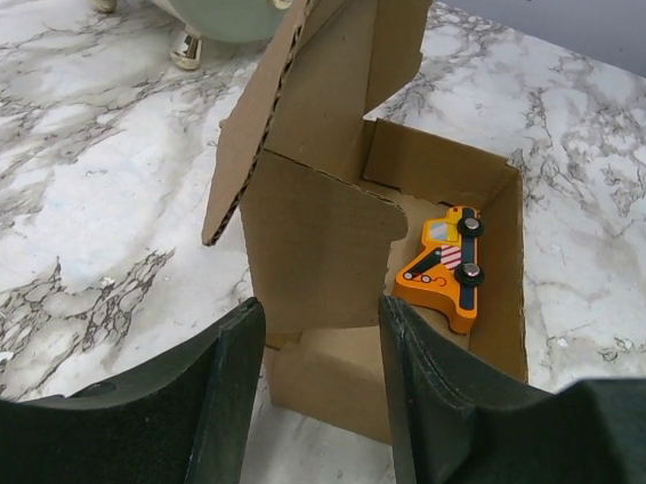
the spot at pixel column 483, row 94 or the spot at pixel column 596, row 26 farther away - The spot at pixel column 596, row 26
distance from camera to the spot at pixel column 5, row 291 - 8.9 inches
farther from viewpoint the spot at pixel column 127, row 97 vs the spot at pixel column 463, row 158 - The spot at pixel column 127, row 97
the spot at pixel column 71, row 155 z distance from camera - 11.7 inches
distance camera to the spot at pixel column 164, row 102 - 13.9 inches
